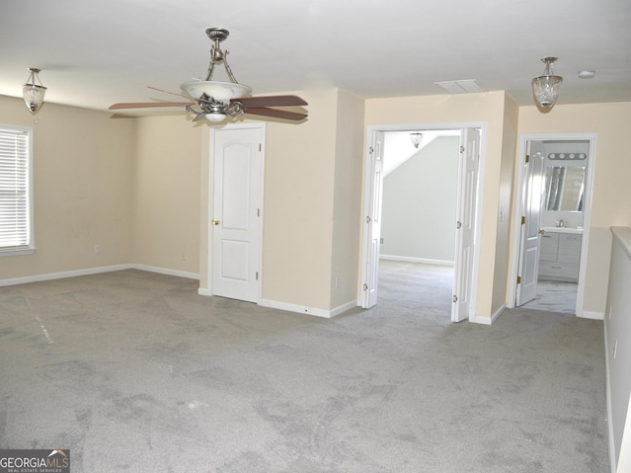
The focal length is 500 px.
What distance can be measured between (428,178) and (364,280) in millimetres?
4516

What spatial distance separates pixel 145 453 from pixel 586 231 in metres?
4.96

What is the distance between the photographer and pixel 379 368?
12.4ft

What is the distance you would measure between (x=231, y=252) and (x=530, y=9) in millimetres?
4094

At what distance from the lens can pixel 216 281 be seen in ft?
19.7

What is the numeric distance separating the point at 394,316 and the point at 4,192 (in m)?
5.01

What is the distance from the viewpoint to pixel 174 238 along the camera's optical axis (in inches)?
288

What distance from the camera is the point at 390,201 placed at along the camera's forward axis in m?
9.95

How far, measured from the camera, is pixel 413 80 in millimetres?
4470

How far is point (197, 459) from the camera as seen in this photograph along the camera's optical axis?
2472 mm

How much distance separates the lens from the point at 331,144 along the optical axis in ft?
16.6

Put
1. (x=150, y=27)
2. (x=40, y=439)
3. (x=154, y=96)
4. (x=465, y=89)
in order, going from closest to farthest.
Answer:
(x=40, y=439) < (x=150, y=27) < (x=465, y=89) < (x=154, y=96)

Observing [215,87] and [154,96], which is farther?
[154,96]

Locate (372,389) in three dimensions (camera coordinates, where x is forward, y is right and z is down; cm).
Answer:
(340, 39, 104)

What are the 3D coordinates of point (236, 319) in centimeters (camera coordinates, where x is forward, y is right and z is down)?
(505, -80, 84)

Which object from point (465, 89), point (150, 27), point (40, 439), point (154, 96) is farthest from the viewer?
point (154, 96)

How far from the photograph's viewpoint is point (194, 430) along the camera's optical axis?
2767 millimetres

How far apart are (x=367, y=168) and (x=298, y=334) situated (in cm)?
207

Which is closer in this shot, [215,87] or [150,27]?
[215,87]

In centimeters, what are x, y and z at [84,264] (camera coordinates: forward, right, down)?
(722, -334, 40)

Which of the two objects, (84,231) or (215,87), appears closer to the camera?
(215,87)

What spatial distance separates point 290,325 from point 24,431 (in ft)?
8.44

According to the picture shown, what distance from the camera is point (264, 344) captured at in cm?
430
